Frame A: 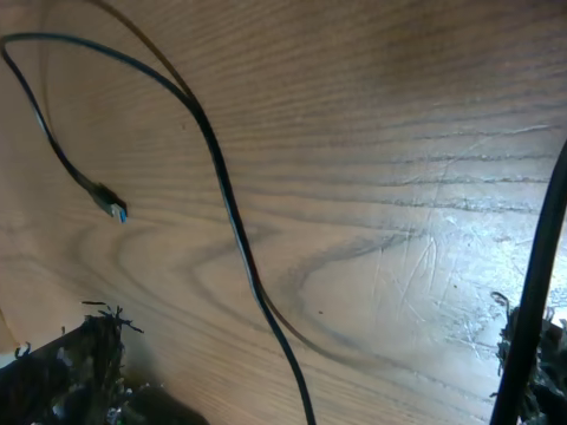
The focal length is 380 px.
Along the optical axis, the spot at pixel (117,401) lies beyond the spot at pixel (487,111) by 31 centimetres.
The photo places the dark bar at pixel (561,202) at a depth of 12 centimetres.
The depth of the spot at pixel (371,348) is 20 centimetres.
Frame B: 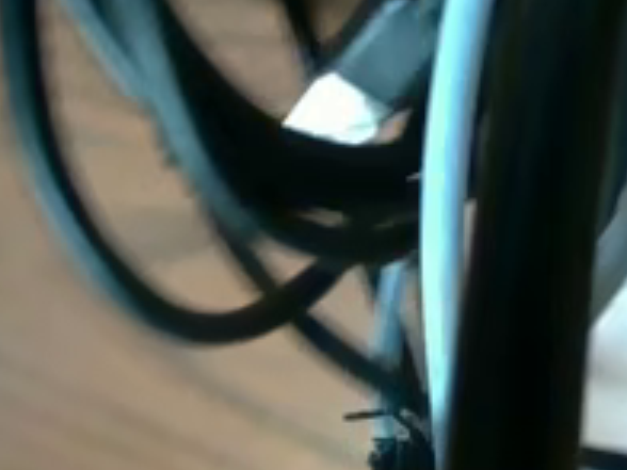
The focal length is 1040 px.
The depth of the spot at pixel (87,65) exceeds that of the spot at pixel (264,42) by 3 centimetres.
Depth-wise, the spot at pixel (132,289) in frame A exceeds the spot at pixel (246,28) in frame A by 18 centimetres.
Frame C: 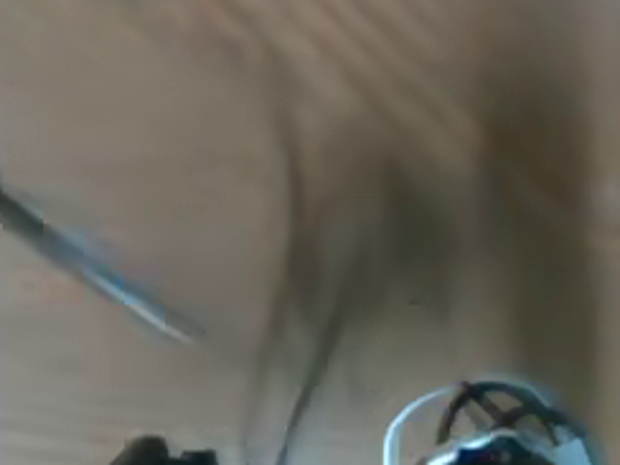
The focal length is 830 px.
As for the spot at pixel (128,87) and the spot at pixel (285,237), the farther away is the spot at pixel (285,237).
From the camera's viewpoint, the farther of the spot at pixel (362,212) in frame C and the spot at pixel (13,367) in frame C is the spot at pixel (362,212) in frame C.
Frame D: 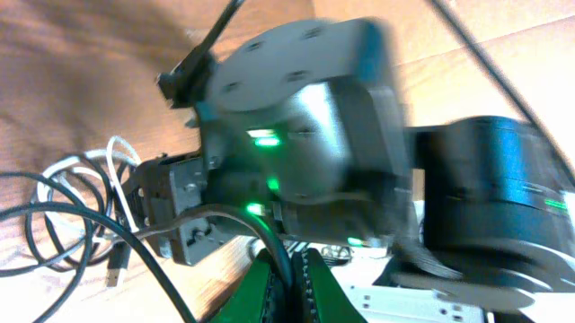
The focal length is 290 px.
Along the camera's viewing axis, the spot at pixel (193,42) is 48 centimetres out.
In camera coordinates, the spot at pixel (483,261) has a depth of 12 centimetres.
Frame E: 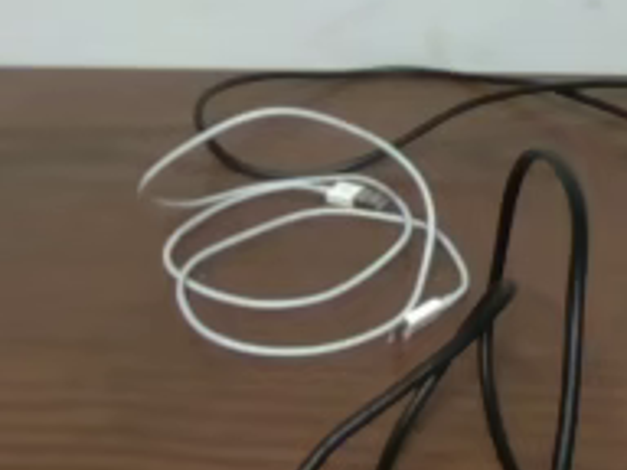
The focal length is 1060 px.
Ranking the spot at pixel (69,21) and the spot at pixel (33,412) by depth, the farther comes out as the spot at pixel (69,21).
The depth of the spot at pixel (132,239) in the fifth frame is 49 centimetres.
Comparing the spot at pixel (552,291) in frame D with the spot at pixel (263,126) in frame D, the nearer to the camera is the spot at pixel (263,126) in frame D.
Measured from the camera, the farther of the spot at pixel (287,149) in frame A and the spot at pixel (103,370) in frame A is the spot at pixel (287,149) in frame A.
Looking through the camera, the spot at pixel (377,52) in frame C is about 36 centimetres away.
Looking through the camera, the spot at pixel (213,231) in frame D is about 19 centimetres away.
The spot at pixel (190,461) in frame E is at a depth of 36 centimetres.
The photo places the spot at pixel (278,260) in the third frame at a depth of 36 centimetres.
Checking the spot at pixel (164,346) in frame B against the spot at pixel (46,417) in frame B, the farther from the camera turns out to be the spot at pixel (46,417) in frame B.
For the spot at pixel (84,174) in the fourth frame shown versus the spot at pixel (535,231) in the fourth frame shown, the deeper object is the spot at pixel (84,174) in the fourth frame shown.
